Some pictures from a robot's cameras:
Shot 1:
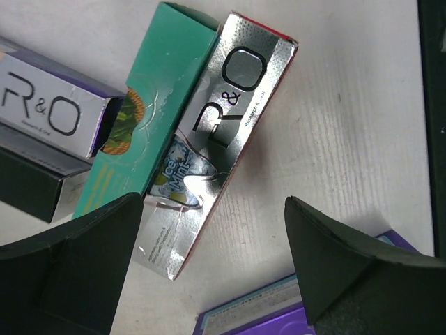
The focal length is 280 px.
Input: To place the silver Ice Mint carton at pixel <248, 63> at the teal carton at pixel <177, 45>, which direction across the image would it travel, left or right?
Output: left
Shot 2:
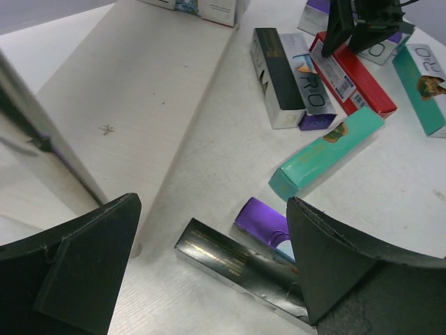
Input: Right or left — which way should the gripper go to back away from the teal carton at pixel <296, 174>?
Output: left
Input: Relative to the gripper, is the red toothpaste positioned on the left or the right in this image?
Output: right
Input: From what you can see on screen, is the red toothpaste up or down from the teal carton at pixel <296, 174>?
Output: up
